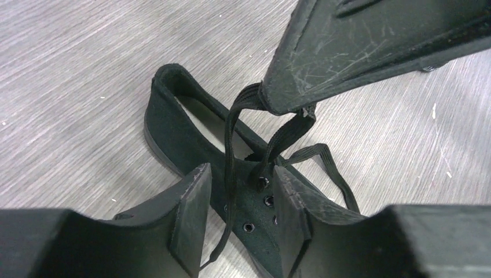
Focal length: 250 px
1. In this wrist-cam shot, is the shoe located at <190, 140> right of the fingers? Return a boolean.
false
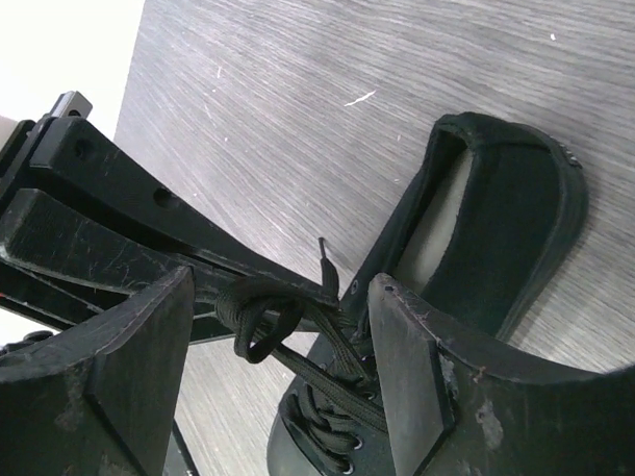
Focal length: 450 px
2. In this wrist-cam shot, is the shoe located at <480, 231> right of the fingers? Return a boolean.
true
